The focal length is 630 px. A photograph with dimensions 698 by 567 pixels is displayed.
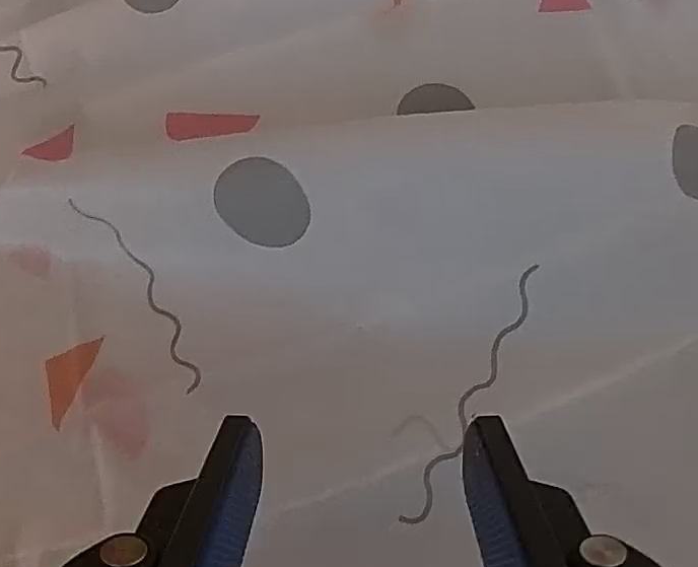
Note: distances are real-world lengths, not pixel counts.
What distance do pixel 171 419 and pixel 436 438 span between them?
8.3 centimetres

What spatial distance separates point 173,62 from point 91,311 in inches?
4.29

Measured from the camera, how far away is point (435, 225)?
0.593 feet

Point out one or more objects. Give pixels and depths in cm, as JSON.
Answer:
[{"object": "patterned tablecloth", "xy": [375, 208], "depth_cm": 18.2}]

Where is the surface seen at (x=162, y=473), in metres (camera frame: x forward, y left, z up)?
(0.183, 0.058, -0.059)

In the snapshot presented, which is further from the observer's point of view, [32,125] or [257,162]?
[32,125]

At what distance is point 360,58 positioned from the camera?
24.0 centimetres

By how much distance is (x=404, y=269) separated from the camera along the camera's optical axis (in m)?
0.189

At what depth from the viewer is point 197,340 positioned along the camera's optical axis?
7.93 inches

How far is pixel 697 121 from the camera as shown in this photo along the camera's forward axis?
0.492 feet

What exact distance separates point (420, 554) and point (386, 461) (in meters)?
0.029

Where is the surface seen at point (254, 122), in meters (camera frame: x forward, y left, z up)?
(0.235, 0.037, 0.062)

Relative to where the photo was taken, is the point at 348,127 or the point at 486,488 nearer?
the point at 486,488

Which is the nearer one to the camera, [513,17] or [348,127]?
[348,127]

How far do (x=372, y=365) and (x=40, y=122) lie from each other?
17.6cm

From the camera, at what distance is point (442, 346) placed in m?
0.187

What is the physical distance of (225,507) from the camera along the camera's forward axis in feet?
0.302

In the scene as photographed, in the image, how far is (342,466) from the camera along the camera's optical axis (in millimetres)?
177
